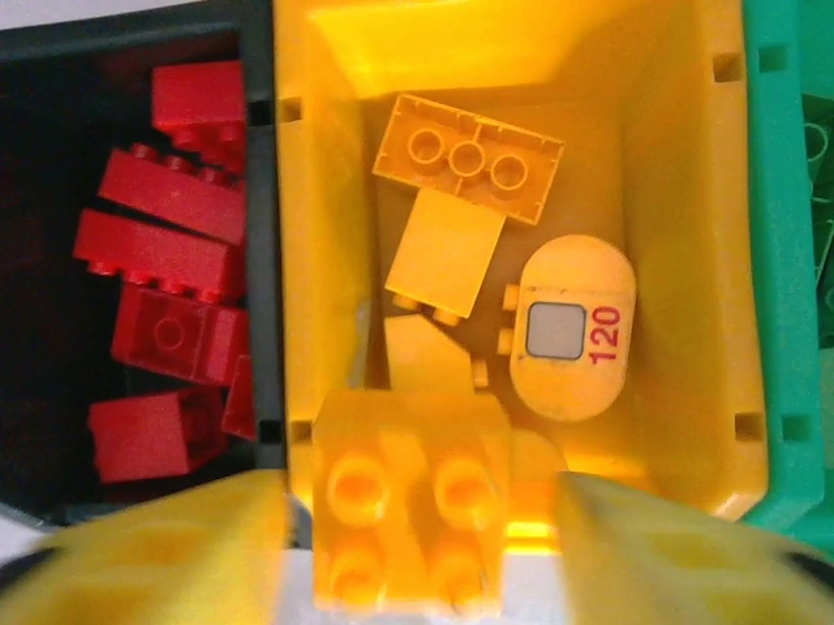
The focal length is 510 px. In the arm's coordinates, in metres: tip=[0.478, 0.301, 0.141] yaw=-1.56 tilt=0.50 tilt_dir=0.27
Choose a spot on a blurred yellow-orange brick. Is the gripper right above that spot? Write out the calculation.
Blurred yellow-orange brick: at (411, 521)
Spot straight below the gripper: (421, 495)
Offset right in the image ≈ -0.001 m
Offset up in the image ≈ -0.003 m
Image right, in the arm's axes = (cos(yaw), sin(yaw)) = (cos(-1.56), sin(-1.56)) = (0.011, -1.000)
Image up, in the arm's axes = (-sin(yaw), cos(yaw)) = (1.000, 0.011)
Move = offset right × image right + offset up × image up = -0.001 × (0.011, -1.000) + (-0.003) × (1.000, 0.011) = (-0.003, 0.001) m
New position = tip + move = (0.478, 0.301) + (-0.003, 0.001) = (0.475, 0.302) m
Distance to move = √((-0.003)² + 0.001²) = 0.003 m
Lined up (within 0.02 m)? 0.003 < 0.02, so yes
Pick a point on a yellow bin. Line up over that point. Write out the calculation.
Yellow bin: at (306, 262)
Spot straight below the gripper: (421, 495)
Offset right in the image ≈ -0.037 m
Offset up in the image ≈ 0.047 m
Image right, in the arm's axes = (cos(yaw), sin(yaw)) = (cos(-1.56), sin(-1.56)) = (0.011, -1.000)
Image up, in the arm's axes = (-sin(yaw), cos(yaw)) = (1.000, 0.011)
Move = offset right × image right + offset up × image up = -0.037 × (0.011, -1.000) + 0.047 × (1.000, 0.011) = (0.047, 0.038) m
New position = tip + move = (0.478, 0.301) + (0.047, 0.038) = (0.525, 0.339) m
Distance to move = √(0.047² + 0.038²) = 0.060 m
Lined up to begin with (within 0.02 m)? 0.060 ≥ 0.02, so no
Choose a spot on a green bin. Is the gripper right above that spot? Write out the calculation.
Green bin: at (769, 262)
Spot straight below the gripper: (421, 495)
Offset right in the image ≈ 0.080 m
Offset up in the image ≈ 0.047 m
Image right, in the arm's axes = (cos(yaw), sin(yaw)) = (cos(-1.56), sin(-1.56)) = (0.011, -1.000)
Image up, in the arm's axes = (-sin(yaw), cos(yaw)) = (1.000, 0.011)
Move = offset right × image right + offset up × image up = 0.080 × (0.011, -1.000) + 0.047 × (1.000, 0.011) = (0.048, -0.079) m
New position = tip + move = (0.478, 0.301) + (0.048, -0.079) = (0.526, 0.222) m
Distance to move = √(0.048² + (-0.079)²) = 0.092 m
Lined up (within 0.02 m)? 0.092 ≥ 0.02, so no
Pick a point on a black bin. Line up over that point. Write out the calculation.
Black bin: at (258, 195)
Spot straight below the gripper: (421, 495)
Offset right in the image ≈ -0.051 m
Offset up in the image ≈ 0.067 m
Image right, in the arm's axes = (cos(yaw), sin(yaw)) = (cos(-1.56), sin(-1.56)) = (0.011, -1.000)
Image up, in the arm's axes = (-sin(yaw), cos(yaw)) = (1.000, 0.011)
Move = offset right × image right + offset up × image up = -0.051 × (0.011, -1.000) + 0.067 × (1.000, 0.011) = (0.066, 0.052) m
New position = tip + move = (0.478, 0.301) + (0.066, 0.052) = (0.544, 0.353) m
Distance to move = √(0.066² + 0.052²) = 0.084 m
Lined up to begin with (within 0.02 m)? 0.084 ≥ 0.02, so no
